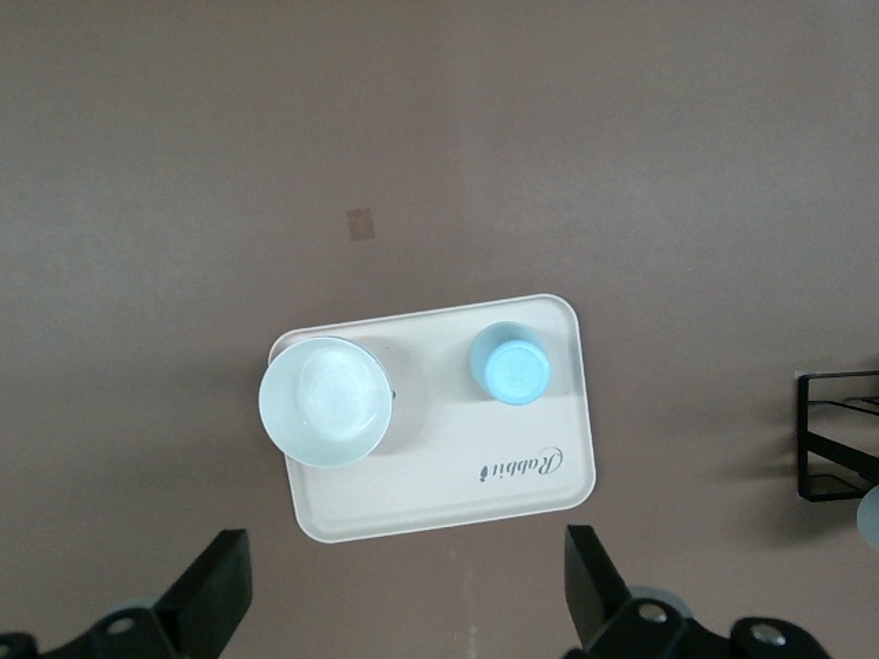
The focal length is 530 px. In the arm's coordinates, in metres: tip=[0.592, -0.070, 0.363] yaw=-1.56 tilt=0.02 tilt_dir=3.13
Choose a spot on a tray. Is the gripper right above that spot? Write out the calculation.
Tray: pixel (442, 483)
Where the gripper would land: (434, 356)
Gap right in the image ~ 0.007 m
Gap up in the image ~ -0.132 m
Image right, in the arm's axes = (cos(yaw), sin(yaw)) = (cos(-1.56), sin(-1.56)) = (0.011, -1.000)
Image up, in the arm's axes = (-sin(yaw), cos(yaw)) = (1.000, 0.011)
Move = gap right * image right + gap up * image up = 0.007 * (0.011, -1.000) + (-0.132) * (1.000, 0.011) = (-0.132, -0.008) m
Goal = tip + move = (0.592, -0.070) + (-0.132, -0.008) = (0.460, -0.078) m
Distance to move = sqrt((-0.132)**2 + (-0.008)**2) = 0.132 m
Lined up (within 0.02 m)? 0.132 >= 0.02, so no
